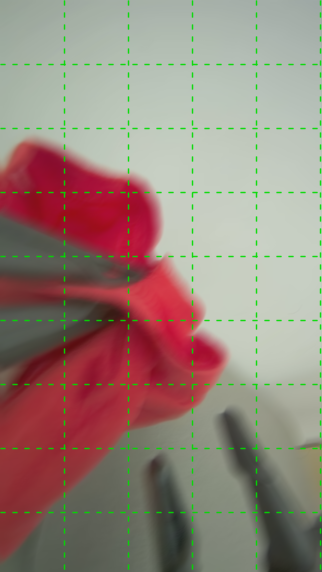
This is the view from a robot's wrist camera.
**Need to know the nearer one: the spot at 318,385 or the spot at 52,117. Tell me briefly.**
The spot at 52,117, by the look of it.

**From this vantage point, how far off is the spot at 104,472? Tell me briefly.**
Somewhere near 371 mm.

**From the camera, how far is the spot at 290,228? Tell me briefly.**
Approximately 479 mm.

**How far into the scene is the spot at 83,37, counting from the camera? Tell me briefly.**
About 322 mm.

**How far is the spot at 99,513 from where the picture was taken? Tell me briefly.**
Maybe 334 mm.

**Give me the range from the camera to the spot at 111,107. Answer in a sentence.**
I'd say 375 mm.

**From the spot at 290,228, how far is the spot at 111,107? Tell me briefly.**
Estimated: 381 mm.

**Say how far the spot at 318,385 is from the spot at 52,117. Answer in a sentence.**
It's about 1045 mm.

